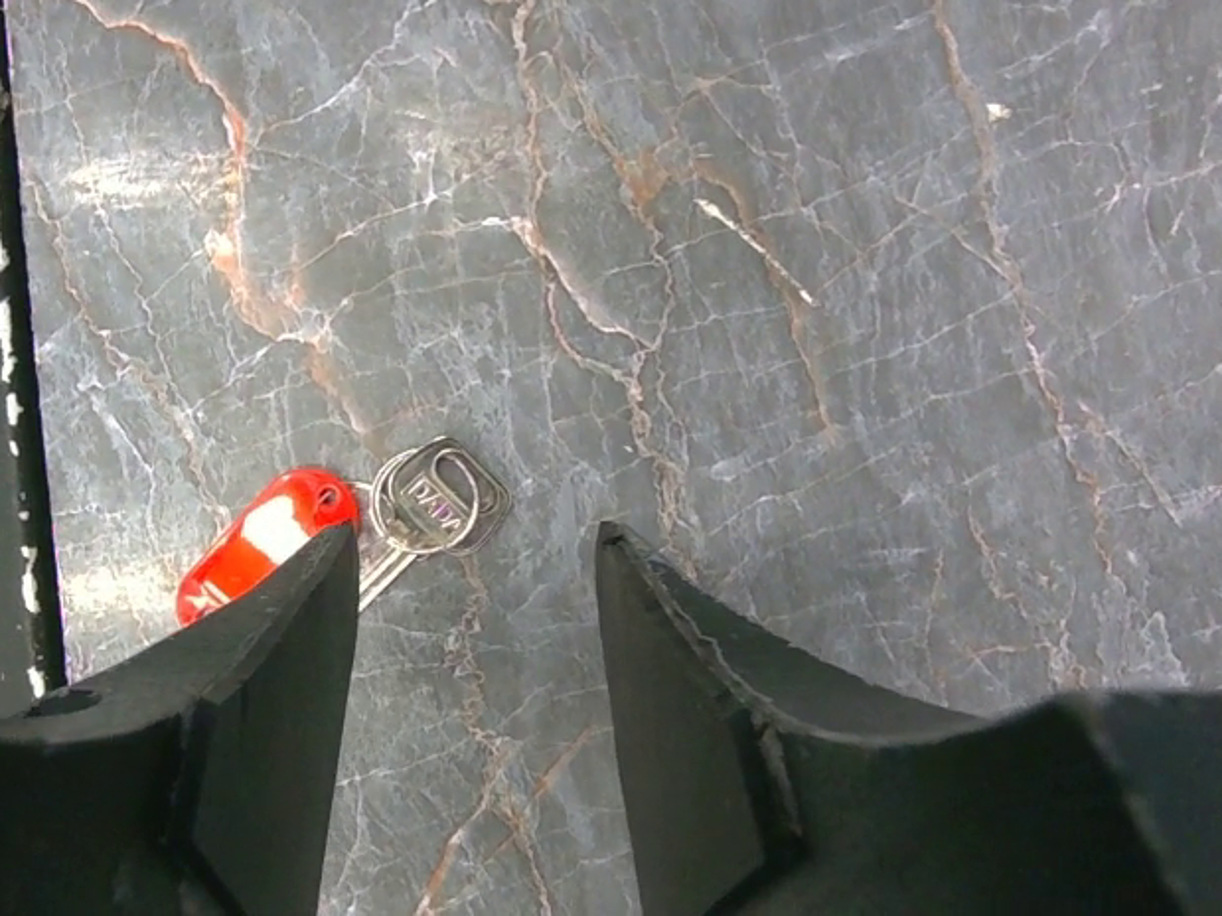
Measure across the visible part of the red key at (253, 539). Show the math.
Actual size ≈ 4.3 cm
Edges: (180, 586), (344, 484)
Apparent size = √((344 - 180)² + (586 - 484)²) = 193 px
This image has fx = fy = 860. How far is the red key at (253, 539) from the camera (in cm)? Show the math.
Distance = focal length × actual size / apparent size = 860 × 4.3 / 193 = 19.2 cm
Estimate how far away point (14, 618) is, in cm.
19.1
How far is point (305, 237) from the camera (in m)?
0.18
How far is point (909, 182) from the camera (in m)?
0.18
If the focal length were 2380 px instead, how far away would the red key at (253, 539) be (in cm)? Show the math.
Distance = focal length × actual size / apparent size = 2380 × 4.3 / 193 = 53.0 cm
